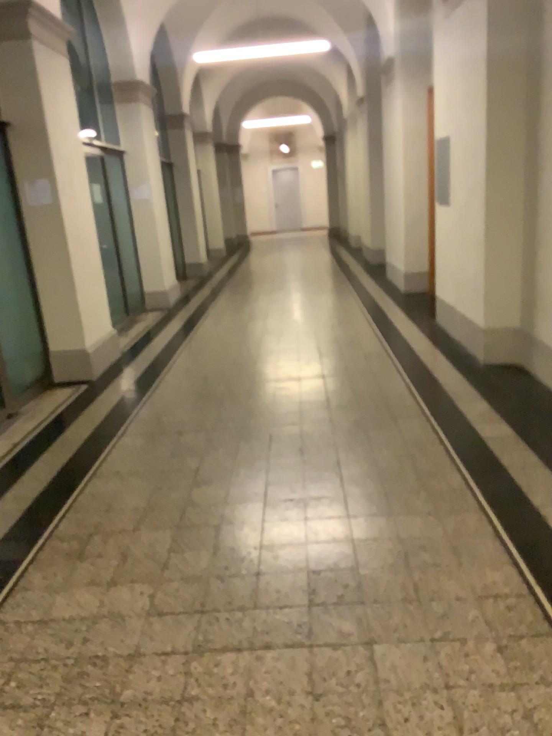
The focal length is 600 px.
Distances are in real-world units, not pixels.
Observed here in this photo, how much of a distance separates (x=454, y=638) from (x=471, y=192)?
151 inches

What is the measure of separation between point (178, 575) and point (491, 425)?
2.10 meters

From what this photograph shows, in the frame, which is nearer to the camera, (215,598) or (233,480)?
(215,598)

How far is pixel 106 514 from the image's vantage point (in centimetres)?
298

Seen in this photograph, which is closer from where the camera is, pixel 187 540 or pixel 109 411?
pixel 187 540

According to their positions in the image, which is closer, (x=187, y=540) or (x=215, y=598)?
(x=215, y=598)

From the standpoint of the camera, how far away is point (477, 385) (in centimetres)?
432

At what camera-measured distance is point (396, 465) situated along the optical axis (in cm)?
323

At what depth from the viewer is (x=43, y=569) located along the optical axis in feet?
8.40

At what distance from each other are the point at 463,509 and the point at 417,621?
31.4 inches

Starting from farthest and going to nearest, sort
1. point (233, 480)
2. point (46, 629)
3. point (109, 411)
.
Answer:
1. point (109, 411)
2. point (233, 480)
3. point (46, 629)

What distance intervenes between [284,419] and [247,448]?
472mm

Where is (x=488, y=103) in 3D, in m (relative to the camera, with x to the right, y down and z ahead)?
(1.55, -1.86, 4.35)

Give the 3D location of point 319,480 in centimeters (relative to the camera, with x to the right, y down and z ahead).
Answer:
(23, 63, 315)

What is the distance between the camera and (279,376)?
4887 mm

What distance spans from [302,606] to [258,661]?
293mm

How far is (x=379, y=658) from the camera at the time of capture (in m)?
1.93

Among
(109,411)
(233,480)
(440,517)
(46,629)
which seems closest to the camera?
(46,629)

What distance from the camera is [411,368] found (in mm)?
4812

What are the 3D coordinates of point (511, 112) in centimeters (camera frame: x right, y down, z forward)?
(171, -179, 434)

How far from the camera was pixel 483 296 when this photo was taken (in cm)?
475

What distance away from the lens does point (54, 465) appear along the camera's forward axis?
3.61 meters

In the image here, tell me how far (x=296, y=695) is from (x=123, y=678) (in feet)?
1.86
